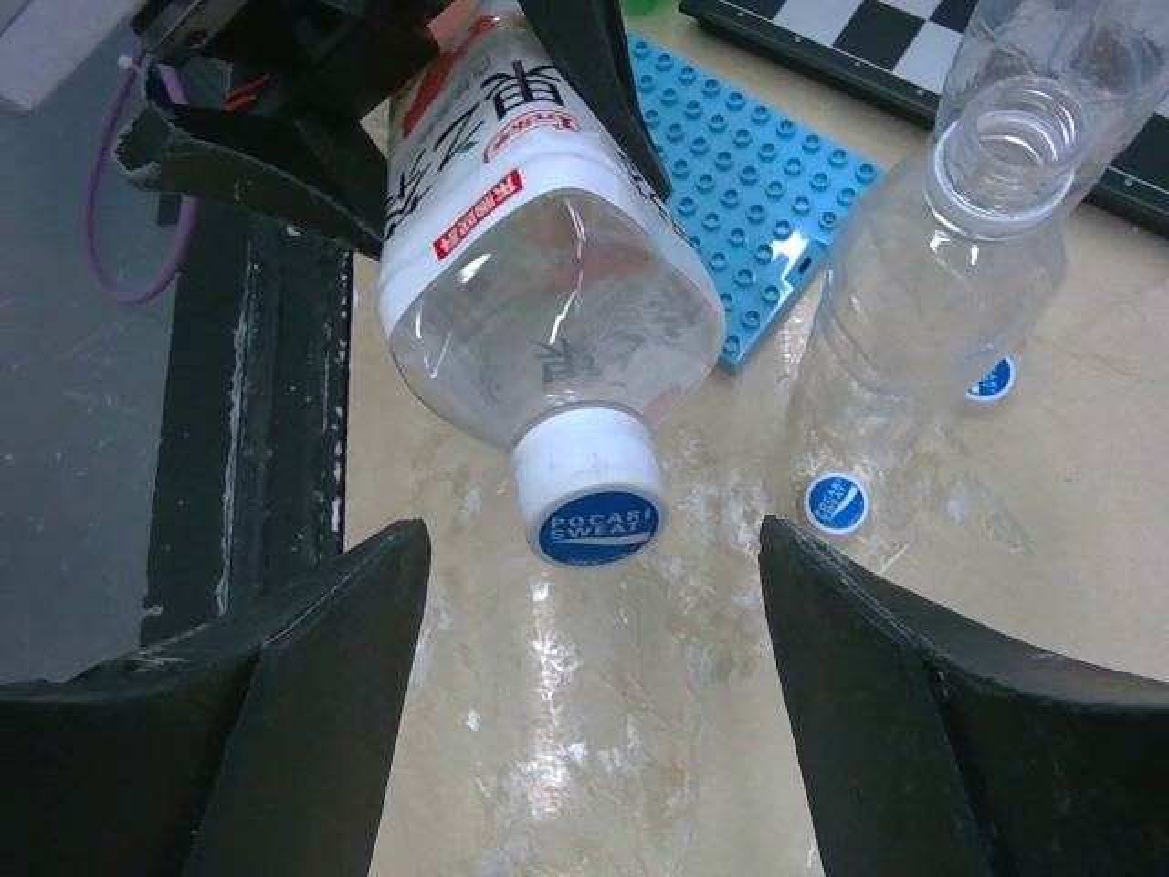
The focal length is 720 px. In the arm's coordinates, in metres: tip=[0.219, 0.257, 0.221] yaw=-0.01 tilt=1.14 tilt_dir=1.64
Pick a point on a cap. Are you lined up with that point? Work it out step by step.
Cap: at (587, 470)
Spot straight below the gripper: (592, 535)
Error right in the picture ≈ 0.002 m
Error up in the picture ≈ 0.011 m
Picture right, in the arm's axes = (cos(yaw), sin(yaw)) = (cos(-0.01), sin(-0.01)) = (1.000, -0.010)
Picture up, in the arm's axes = (-sin(yaw), cos(yaw)) = (0.010, 1.000)
Move = error right × picture right + error up × picture up = 0.002 × (1.000, -0.010) + 0.011 × (0.010, 1.000) = (0.002, 0.011) m
Target = tip + move = (0.219, 0.257) + (0.002, 0.011) = (0.221, 0.268) m
Distance to move = √(0.002² + 0.011²) = 0.011 m
Lined up (within 0.02 m)? 0.011 < 0.02, so yes
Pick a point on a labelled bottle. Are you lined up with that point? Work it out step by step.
Labelled bottle: at (554, 311)
Spot straight below the gripper: (592, 535)
Error right in the picture ≈ -0.006 m
Error up in the picture ≈ 0.048 m
Picture right, in the arm's axes = (cos(yaw), sin(yaw)) = (cos(-0.01), sin(-0.01)) = (1.000, -0.010)
Picture up, in the arm's axes = (-sin(yaw), cos(yaw)) = (0.010, 1.000)
Move = error right × picture right + error up × picture up = -0.006 × (1.000, -0.010) + 0.048 × (0.010, 1.000) = (-0.006, 0.048) m
Target = tip + move = (0.219, 0.257) + (-0.006, 0.048) = (0.213, 0.305) m
Distance to move = √((-0.006)² + 0.048²) = 0.048 m
Lined up (within 0.02 m)? 0.048 ≥ 0.02, so no
